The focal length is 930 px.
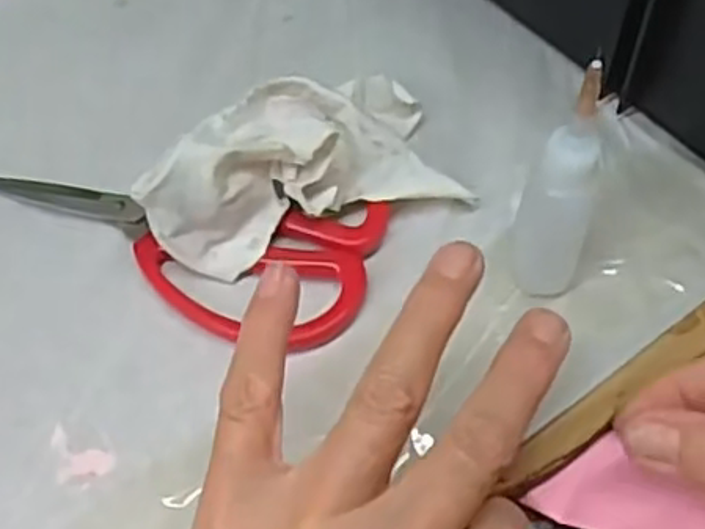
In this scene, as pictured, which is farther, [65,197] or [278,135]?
[65,197]

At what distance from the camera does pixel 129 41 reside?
0.411 meters

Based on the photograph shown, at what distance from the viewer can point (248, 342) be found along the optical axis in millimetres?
241

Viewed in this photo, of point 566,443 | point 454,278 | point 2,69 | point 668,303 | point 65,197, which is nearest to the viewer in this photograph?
point 454,278

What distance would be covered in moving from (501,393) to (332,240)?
111 mm

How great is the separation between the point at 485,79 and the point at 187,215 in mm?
149

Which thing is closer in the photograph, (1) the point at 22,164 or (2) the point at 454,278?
(2) the point at 454,278

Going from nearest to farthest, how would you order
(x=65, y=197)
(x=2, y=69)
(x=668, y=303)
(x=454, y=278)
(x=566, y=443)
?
(x=454, y=278)
(x=566, y=443)
(x=668, y=303)
(x=65, y=197)
(x=2, y=69)

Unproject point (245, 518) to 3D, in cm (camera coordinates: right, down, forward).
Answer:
(-2.6, 6.2, 22.5)

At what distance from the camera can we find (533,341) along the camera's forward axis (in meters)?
0.264

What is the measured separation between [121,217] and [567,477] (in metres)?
0.190

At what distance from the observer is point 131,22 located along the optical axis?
1.370 ft

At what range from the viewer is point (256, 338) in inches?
9.50

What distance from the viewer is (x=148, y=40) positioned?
0.411 metres

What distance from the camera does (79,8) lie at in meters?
0.426

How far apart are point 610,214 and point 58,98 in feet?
0.765

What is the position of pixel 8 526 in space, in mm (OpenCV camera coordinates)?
(-110, 84, 292)

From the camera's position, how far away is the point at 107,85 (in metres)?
0.395

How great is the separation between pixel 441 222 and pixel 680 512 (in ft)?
0.433

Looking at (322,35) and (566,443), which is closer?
(566,443)

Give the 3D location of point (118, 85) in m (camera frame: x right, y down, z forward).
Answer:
(-0.100, -0.077, 0.395)

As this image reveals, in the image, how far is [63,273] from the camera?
1.135 ft

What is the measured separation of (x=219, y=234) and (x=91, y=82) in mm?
116
